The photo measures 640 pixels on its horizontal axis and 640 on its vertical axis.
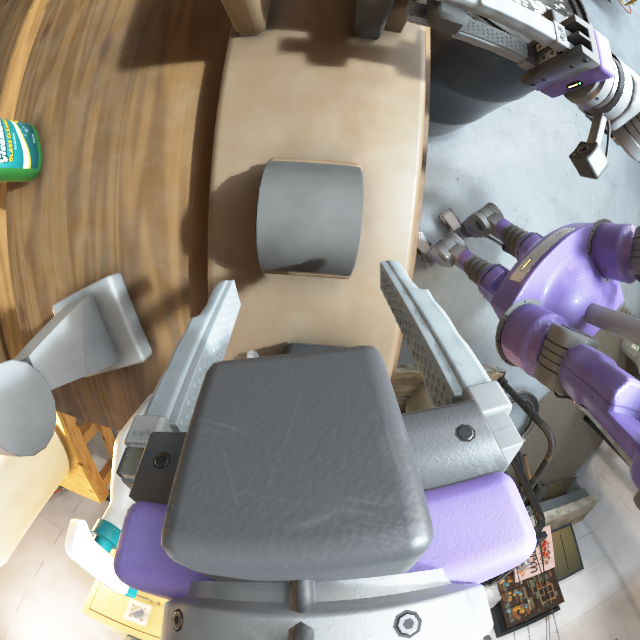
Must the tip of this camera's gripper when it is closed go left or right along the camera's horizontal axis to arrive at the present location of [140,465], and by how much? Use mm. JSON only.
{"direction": "left", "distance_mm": 35}

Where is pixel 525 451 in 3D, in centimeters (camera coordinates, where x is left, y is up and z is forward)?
(-166.9, -106.8, 189.5)

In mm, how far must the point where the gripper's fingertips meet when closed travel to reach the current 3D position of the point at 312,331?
136

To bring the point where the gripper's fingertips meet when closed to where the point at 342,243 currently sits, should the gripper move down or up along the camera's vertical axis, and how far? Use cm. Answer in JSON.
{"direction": "up", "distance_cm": 3.0}

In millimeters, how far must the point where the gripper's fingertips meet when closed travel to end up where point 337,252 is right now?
46

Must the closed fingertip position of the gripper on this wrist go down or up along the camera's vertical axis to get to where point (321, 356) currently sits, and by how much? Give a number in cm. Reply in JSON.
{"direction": "down", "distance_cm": 2.7}

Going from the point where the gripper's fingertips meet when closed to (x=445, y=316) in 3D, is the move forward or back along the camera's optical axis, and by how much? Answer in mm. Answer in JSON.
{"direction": "back", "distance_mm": 57}

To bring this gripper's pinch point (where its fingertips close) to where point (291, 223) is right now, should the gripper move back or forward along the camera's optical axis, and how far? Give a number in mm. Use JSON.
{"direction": "forward", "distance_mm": 22}

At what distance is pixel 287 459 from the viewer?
0.111ft

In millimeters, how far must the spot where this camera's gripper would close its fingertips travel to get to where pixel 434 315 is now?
78

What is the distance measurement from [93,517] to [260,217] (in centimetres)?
313.9

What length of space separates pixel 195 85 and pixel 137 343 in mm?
325

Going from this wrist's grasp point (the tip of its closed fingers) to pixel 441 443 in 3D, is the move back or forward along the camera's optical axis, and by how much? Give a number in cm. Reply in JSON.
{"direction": "back", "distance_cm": 11.2}

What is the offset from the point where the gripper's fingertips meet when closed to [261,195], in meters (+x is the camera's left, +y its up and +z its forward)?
(0.032, 0.061, 0.017)

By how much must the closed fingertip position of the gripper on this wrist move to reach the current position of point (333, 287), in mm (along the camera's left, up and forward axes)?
(-19, 10, 117)

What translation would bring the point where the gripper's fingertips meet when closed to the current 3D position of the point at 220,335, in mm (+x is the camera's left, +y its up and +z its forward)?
(38, -28, -36)

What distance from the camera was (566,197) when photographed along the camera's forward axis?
1260 mm

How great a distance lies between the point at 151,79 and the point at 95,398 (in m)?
0.486

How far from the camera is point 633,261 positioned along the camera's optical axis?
0.394m

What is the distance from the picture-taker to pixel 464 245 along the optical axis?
945mm
